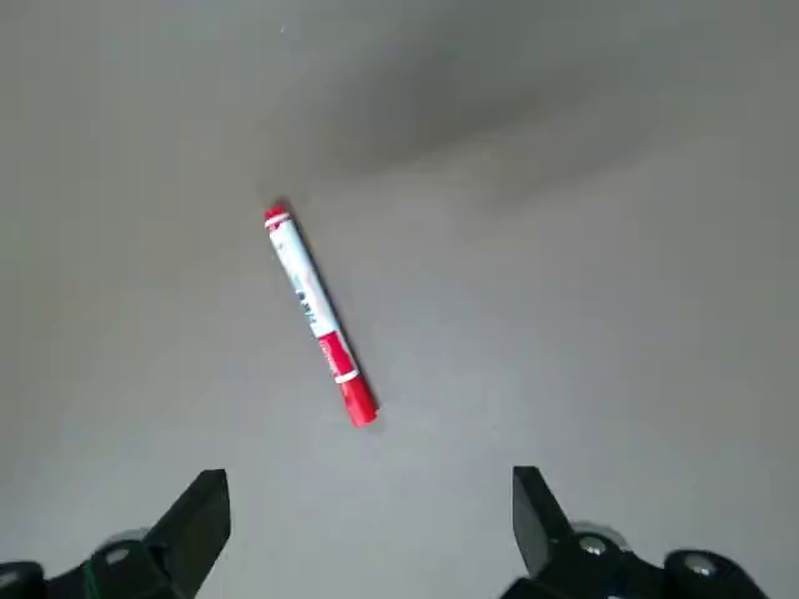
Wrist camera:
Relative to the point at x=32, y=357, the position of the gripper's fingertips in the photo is lower.
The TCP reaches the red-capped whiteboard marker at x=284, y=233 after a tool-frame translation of 6.2 cm left, 7.9 cm up and 14.2 cm forward.
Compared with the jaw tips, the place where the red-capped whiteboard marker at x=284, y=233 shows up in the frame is higher.
